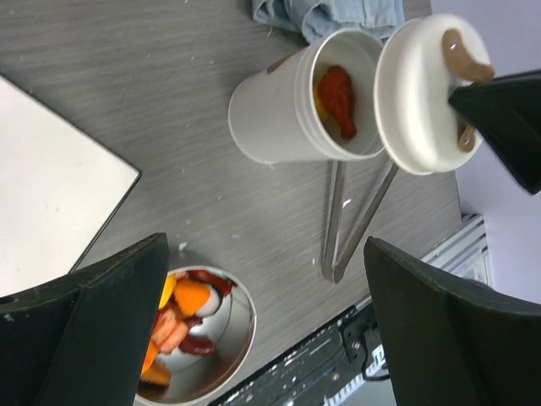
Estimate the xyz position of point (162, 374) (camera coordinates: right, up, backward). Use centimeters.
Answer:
(-10.8, -17.0, -32.9)

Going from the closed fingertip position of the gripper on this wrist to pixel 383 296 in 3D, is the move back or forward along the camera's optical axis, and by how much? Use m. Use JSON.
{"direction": "back", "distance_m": 0.025}

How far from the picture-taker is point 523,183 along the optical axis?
18.7 cm

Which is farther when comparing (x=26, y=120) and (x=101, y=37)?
(x=101, y=37)

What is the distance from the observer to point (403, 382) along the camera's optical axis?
0.347 ft

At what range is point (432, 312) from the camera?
3.46 inches

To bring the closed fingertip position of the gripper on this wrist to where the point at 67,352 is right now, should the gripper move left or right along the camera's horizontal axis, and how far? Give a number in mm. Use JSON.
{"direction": "left", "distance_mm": 44}

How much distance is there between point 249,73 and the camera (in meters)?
0.385

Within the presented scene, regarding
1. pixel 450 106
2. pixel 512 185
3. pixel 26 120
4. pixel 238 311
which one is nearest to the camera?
pixel 450 106

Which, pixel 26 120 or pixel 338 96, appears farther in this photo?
pixel 338 96

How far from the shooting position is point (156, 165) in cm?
34.0

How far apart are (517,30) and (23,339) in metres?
0.682

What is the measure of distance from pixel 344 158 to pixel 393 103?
8.0 cm

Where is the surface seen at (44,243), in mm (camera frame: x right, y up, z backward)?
(-196, -33, -284)

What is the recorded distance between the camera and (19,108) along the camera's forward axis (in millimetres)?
268

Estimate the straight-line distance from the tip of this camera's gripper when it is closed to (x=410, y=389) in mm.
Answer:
77

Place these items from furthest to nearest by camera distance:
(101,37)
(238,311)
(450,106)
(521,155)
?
(238,311)
(101,37)
(450,106)
(521,155)

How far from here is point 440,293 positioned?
3.32 inches

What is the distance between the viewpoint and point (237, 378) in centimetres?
40.8

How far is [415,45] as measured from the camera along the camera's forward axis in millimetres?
199

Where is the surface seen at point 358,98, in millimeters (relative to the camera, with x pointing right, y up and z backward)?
(89, 107, -333)

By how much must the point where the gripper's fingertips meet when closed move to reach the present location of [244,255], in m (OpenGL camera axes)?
(-0.029, -0.045, -0.250)

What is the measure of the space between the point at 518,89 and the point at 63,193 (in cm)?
33.8

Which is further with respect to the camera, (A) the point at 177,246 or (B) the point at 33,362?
(A) the point at 177,246

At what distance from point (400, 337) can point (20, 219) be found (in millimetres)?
305

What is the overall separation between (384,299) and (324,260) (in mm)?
342

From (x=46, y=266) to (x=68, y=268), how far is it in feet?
0.058
